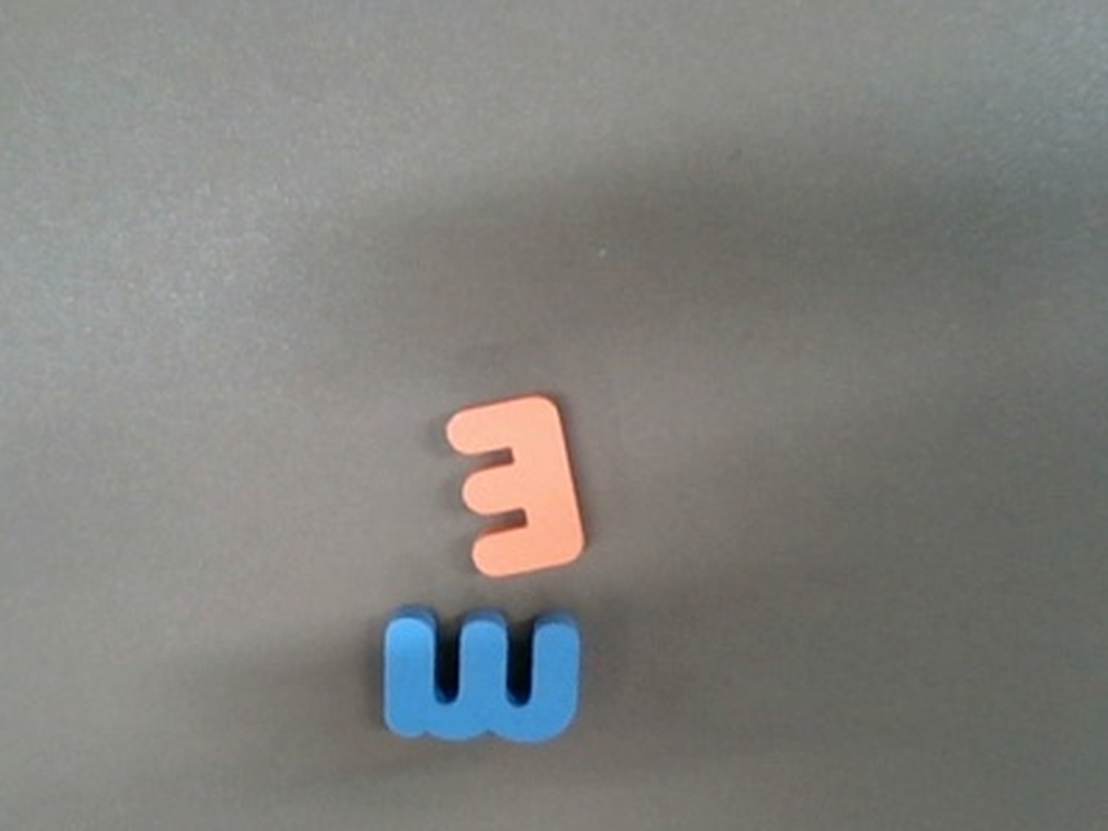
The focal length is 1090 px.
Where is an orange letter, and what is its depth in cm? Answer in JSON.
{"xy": [533, 485], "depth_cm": 19.8}
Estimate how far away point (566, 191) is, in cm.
19.4
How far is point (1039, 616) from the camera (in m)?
0.207
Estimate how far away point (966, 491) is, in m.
0.202
